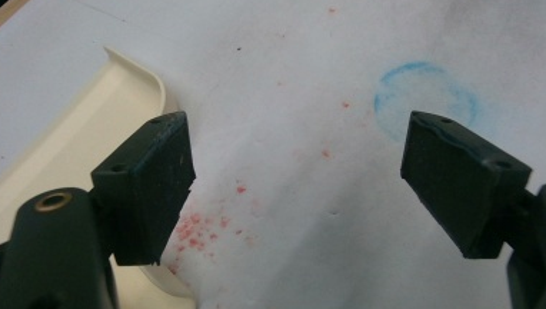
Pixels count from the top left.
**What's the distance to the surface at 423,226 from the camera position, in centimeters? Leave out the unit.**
12.5

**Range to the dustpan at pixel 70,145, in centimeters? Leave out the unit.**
20.7

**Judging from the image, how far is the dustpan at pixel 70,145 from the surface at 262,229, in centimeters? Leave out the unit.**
14.9

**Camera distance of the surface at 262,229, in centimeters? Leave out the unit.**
14.5

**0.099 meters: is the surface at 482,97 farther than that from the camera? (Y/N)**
Y

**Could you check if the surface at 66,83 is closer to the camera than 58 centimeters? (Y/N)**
Y

